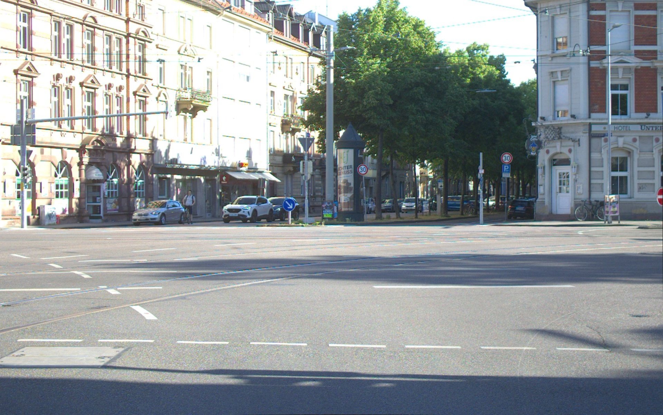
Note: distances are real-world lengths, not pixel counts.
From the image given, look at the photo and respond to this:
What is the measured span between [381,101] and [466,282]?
48.5m

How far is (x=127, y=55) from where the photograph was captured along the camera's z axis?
72.3 metres

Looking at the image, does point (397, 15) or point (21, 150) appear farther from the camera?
point (397, 15)

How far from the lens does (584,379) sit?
928 centimetres

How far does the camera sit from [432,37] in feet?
223

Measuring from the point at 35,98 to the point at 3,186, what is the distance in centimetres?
464

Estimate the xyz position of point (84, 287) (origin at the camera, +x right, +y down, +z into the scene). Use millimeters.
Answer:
(-3426, 1174, 16522)

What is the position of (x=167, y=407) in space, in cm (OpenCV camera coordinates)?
(-108, 135, 790)

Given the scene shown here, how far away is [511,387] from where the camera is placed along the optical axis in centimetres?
894

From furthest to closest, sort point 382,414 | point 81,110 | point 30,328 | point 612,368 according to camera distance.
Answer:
point 81,110, point 30,328, point 612,368, point 382,414

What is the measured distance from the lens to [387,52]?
68.0 metres

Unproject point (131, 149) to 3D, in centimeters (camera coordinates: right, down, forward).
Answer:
(-1211, -326, 7233)

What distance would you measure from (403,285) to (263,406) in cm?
960

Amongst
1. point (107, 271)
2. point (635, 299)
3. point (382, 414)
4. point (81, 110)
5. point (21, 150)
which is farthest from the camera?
point (81, 110)

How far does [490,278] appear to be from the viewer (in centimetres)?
1858

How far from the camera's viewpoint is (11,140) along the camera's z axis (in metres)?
59.1

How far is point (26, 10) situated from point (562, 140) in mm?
28038

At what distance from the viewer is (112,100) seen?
70.2 meters

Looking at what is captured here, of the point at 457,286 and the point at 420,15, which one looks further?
the point at 420,15

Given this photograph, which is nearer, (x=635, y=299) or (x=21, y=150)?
(x=635, y=299)

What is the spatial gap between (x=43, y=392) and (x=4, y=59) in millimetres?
53121

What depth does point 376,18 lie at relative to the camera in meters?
68.3

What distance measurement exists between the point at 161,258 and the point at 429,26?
162 ft
